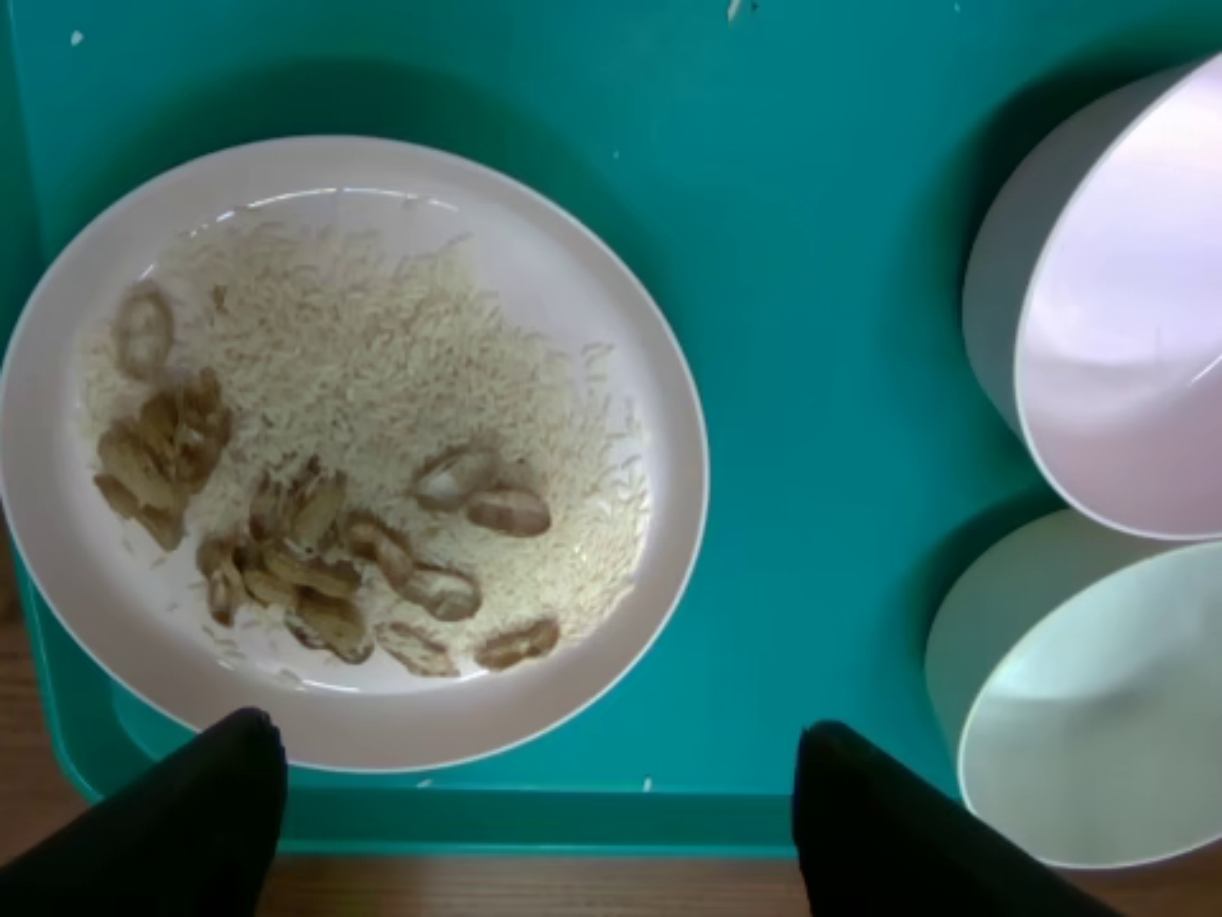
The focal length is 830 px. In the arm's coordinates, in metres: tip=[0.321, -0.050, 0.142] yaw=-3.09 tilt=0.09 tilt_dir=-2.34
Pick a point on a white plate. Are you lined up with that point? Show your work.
White plate: at (362, 717)
Where the gripper would land: (506, 389)
Error right in the image ≈ -0.047 m
Error up in the image ≈ -0.109 m
Image right, in the arm's axes = (cos(yaw), sin(yaw)) = (cos(-3.09), sin(-3.09)) = (-0.999, -0.052)
Image up, in the arm's axes = (-sin(yaw), cos(yaw)) = (0.052, -0.999)
Move = error right · image right + error up · image up = -0.047 · (-0.999, -0.052) + (-0.109) · (0.052, -0.999) = (0.041, 0.111) m
Goal = tip + move = (0.321, -0.050) + (0.041, 0.111) = (0.362, 0.061) m
Length of the move = √(0.041² + 0.111²) = 0.118 m
Lined up (within 0.02 m)? 0.118 ≥ 0.02, so no
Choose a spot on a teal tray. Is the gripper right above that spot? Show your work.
Teal tray: at (780, 149)
Where the gripper would land: (506, 389)
Error right in the image ≈ 0.070 m
Error up in the image ≈ 0.061 m
Image right, in the arm's axes = (cos(yaw), sin(yaw)) = (cos(-3.09), sin(-3.09)) = (-0.999, -0.052)
Image up, in the arm's axes = (-sin(yaw), cos(yaw)) = (0.052, -0.999)
Move = error right · image right + error up · image up = 0.070 · (-0.999, -0.052) + 0.061 · (0.052, -0.999) = (-0.067, -0.065) m
Goal = tip + move = (0.321, -0.050) + (-0.067, -0.065) = (0.254, -0.115) m
Length of the move = √((-0.067)² + (-0.065)²) = 0.093 m
Lined up (within 0.02 m)? 0.093 ≥ 0.02, so no
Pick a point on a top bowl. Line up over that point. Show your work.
Top bowl: at (1159, 281)
Where the gripper would land: (506, 389)
Error right in the image ≈ 0.180 m
Error up in the image ≈ 0.029 m
Image right, in the arm's axes = (cos(yaw), sin(yaw)) = (cos(-3.09), sin(-3.09)) = (-0.999, -0.052)
Image up, in the arm's axes = (-sin(yaw), cos(yaw)) = (0.052, -0.999)
Move = error right · image right + error up · image up = 0.180 · (-0.999, -0.052) + 0.029 · (0.052, -0.999) = (-0.178, -0.038) m
Goal = tip + move = (0.321, -0.050) + (-0.178, -0.038) = (0.143, -0.088) m
Length of the move = √((-0.178)² + (-0.038)²) = 0.182 m
Lined up before the move (within 0.02 m)? 0.182 ≥ 0.02, so no
